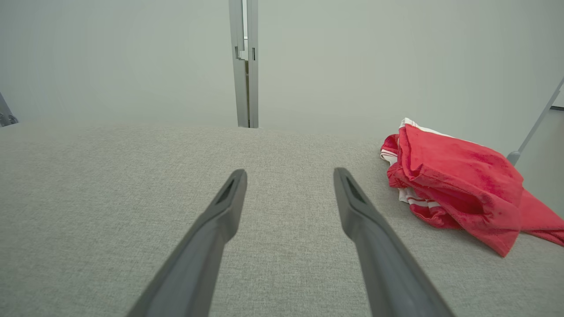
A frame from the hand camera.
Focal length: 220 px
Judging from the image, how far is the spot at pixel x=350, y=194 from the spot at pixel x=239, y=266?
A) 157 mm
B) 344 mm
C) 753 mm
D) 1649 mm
A)

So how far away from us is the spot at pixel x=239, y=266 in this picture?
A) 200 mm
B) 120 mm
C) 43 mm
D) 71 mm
A)

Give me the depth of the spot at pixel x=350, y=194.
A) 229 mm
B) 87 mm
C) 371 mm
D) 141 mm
B)

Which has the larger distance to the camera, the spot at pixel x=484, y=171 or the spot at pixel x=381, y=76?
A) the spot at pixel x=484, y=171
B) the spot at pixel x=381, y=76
B)

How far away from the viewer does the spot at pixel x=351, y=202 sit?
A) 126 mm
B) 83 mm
B)

